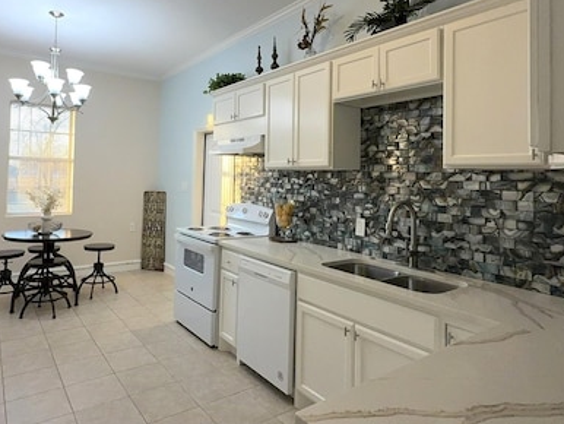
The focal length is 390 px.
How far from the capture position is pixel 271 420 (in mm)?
2508

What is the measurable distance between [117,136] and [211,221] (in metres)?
2.05

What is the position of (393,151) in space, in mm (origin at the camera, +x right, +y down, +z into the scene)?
(732, -423, 2686)

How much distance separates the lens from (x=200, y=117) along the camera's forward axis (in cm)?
487

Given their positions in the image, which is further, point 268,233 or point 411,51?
point 268,233

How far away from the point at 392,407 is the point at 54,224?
442 centimetres

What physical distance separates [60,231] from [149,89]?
8.41 ft

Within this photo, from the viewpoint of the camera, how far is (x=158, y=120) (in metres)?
5.88

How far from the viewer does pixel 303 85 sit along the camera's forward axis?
2.84 metres

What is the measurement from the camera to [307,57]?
295cm

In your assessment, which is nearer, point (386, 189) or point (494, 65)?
point (494, 65)

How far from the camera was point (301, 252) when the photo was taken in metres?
2.93

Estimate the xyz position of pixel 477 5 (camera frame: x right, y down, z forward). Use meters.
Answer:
(0.93, -1.00, 1.88)

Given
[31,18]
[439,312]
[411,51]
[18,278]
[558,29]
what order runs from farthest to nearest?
[18,278] → [31,18] → [411,51] → [439,312] → [558,29]

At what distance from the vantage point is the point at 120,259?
571 cm

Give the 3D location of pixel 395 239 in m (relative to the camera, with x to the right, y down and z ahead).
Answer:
(0.73, 0.16, 2.72)

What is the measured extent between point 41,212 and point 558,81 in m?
5.59

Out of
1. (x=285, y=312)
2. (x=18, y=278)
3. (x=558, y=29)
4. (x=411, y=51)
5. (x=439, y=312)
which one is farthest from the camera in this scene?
(x=18, y=278)

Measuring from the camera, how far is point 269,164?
3.16 meters

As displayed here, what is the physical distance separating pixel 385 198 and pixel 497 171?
727mm

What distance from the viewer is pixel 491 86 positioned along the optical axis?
189cm

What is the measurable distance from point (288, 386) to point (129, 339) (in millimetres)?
1603

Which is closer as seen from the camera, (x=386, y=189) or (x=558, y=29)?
(x=558, y=29)
